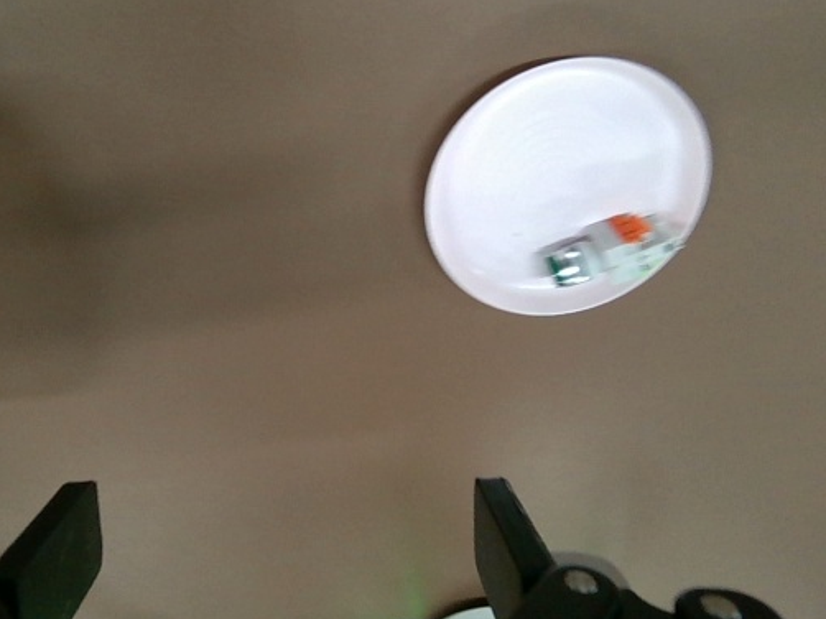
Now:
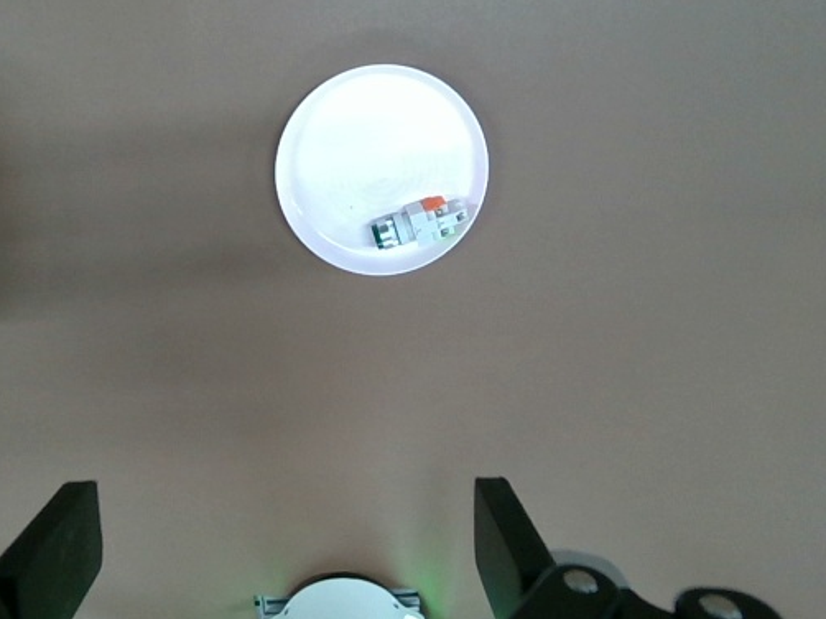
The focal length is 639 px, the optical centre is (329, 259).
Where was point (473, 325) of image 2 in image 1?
[658, 353]
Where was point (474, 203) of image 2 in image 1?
[680, 221]
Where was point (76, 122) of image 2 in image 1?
[162, 159]
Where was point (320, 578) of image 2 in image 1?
[470, 605]
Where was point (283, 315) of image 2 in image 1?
[429, 358]
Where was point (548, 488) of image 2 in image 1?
[727, 509]
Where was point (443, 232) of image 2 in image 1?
[644, 267]
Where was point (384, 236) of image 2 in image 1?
[565, 272]
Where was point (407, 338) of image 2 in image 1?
[576, 372]
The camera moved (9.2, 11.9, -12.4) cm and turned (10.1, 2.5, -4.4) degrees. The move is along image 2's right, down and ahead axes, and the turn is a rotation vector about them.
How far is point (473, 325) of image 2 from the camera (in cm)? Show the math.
In image 1: (658, 353)
Lens distortion: small
Corrected for the turn = (658, 353) rotated by (-10.1, -2.5, 4.4) degrees = (625, 494)
Shift in y = 494 − 325 = 169 px
Pixels from centre = 494 − 259 = 235 px
Depth = (focal length × move down − pixels from centre × move ahead) / shift = (639 × 11.9 − 235 × (-12.4)) / 169 = (7604.1 − (-2914)) / 169 = 10518.1 / 169 = 62.2 cm
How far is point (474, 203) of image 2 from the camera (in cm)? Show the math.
In image 1: (680, 221)
Lens distortion: small
Corrected for the turn = (680, 221) rotated by (-10.1, -2.5, 4.4) degrees = (645, 359)
Shift in x = 645 − 474 = 171 px
Pixels from centre = 645 − 329 = 316 px
Depth = (focal length × move right − pixels from centre × move ahead) / shift = (639 × 9.2 − 316 × (-12.4)) / 171 = (5878.8 − (-3918.4)) / 171 = 9797.2 / 171 = 57.3 cm
